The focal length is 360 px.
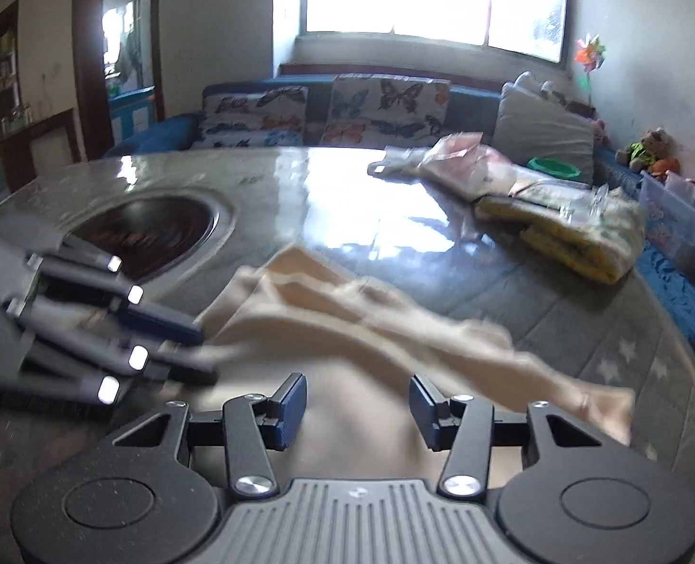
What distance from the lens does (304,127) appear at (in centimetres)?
177.3

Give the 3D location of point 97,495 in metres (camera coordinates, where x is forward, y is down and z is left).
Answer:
(0.042, 0.037, 0.045)

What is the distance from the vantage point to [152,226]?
0.376 metres

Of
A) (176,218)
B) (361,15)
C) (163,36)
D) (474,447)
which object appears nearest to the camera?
(474,447)

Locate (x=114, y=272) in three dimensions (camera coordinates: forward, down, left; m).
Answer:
(0.175, -0.006, 0.136)

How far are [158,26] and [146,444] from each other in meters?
2.573

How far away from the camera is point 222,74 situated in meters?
1.811

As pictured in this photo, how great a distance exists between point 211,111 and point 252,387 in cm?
201.1

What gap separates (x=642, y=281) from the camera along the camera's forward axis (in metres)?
0.299

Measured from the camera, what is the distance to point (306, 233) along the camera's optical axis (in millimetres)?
349

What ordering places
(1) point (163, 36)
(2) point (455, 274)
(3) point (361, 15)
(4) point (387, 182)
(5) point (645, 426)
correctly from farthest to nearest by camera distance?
(3) point (361, 15) > (1) point (163, 36) > (4) point (387, 182) > (2) point (455, 274) > (5) point (645, 426)

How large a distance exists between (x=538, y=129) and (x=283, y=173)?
166.1 centimetres

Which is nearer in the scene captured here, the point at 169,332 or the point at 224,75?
the point at 169,332

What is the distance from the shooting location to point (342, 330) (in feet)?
0.608

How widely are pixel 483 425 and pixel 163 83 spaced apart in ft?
8.356

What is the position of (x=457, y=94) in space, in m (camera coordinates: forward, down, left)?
(1.650, -1.015, -0.582)

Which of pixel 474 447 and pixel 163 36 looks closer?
pixel 474 447

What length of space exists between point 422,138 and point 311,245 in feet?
5.182

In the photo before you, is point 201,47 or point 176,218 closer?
point 176,218

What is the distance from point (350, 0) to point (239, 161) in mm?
2484

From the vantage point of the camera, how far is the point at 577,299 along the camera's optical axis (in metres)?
0.272

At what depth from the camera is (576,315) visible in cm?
25.4

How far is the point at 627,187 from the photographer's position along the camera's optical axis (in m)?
1.242
